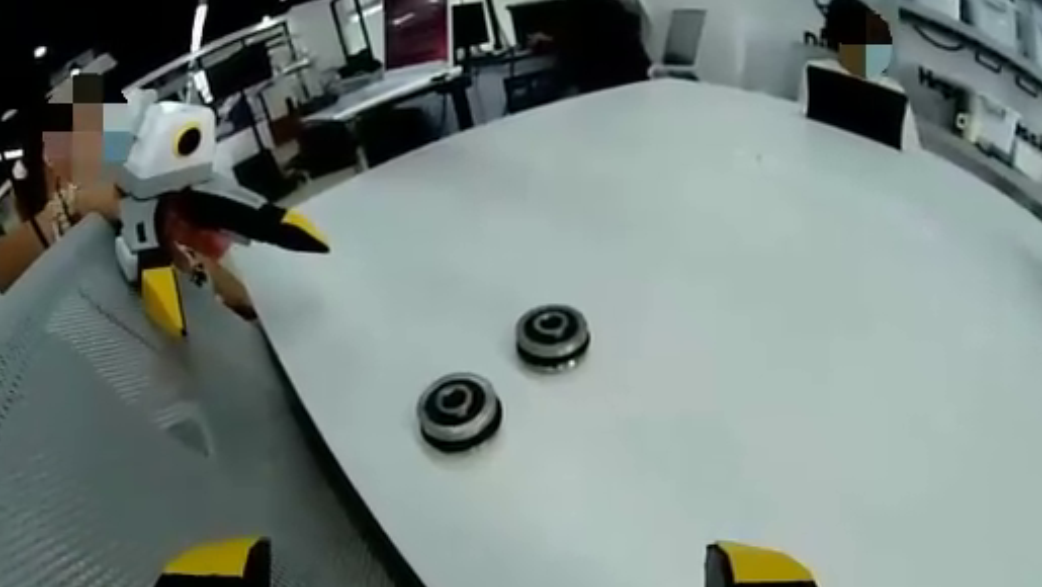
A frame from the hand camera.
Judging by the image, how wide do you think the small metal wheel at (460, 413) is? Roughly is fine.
About 4 cm
